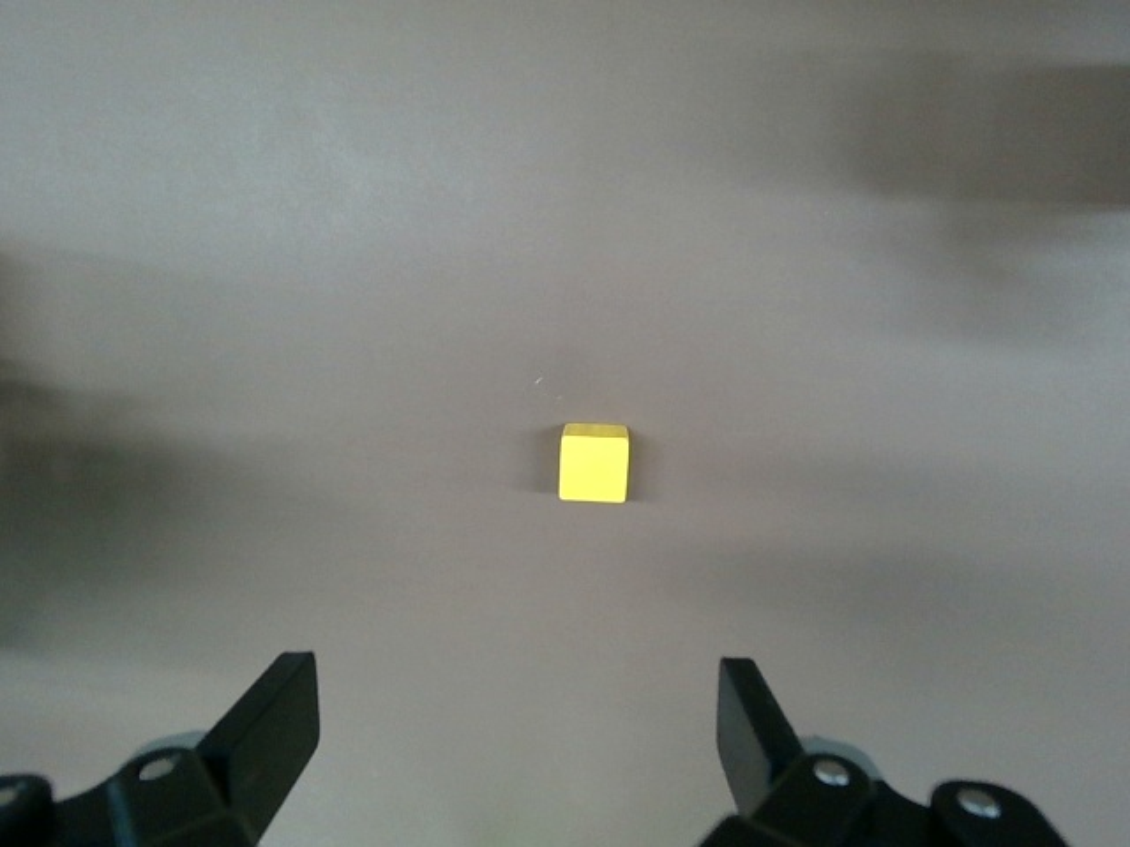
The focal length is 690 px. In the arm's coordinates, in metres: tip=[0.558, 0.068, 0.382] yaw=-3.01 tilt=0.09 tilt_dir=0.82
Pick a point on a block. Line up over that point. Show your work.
Block: at (594, 449)
Where the gripper would land: (583, 419)
Error right in the picture ≈ 0.009 m
Error up in the picture ≈ -0.014 m
Picture right, in the arm's axes = (cos(yaw), sin(yaw)) = (cos(-3.01), sin(-3.01)) = (-0.991, -0.131)
Picture up, in the arm's axes = (-sin(yaw), cos(yaw)) = (0.131, -0.991)
Move = error right · picture right + error up · picture up = 0.009 · (-0.991, -0.131) + (-0.014) · (0.131, -0.991) = (-0.011, 0.013) m
Target = tip + move = (0.558, 0.068) + (-0.011, 0.013) = (0.547, 0.081) m
Distance to move = √((-0.011)² + 0.013²) = 0.017 m
Already lined up (within 0.02 m)? 0.017 < 0.02, so yes
